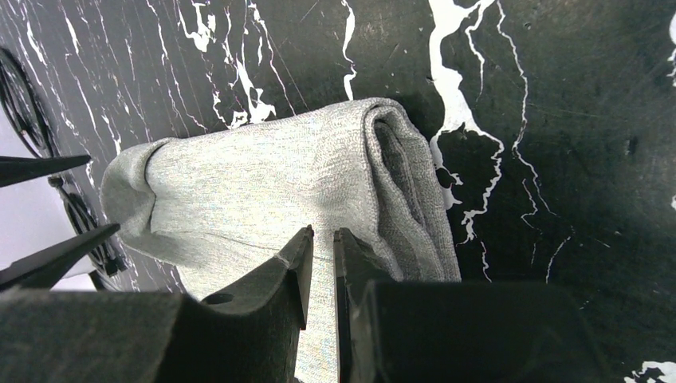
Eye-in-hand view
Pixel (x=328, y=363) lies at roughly 18.2 cm from the camera.
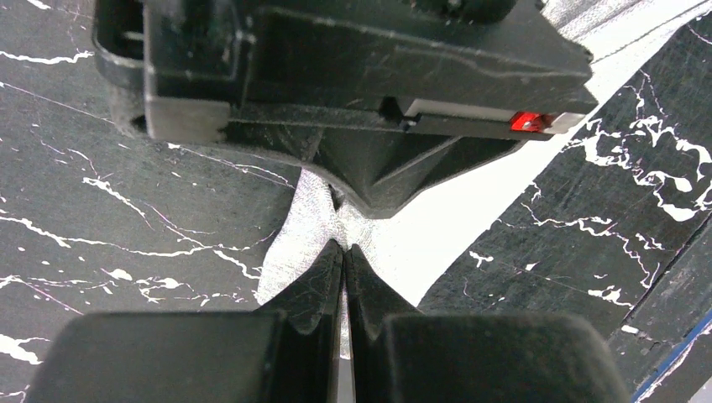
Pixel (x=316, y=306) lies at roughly 8.1 cm from the camera.
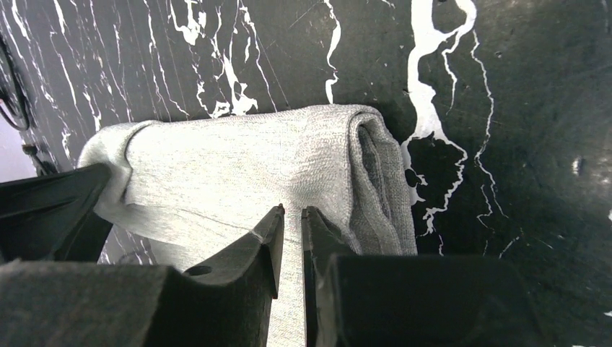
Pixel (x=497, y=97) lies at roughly 9.5 cm from the camera.
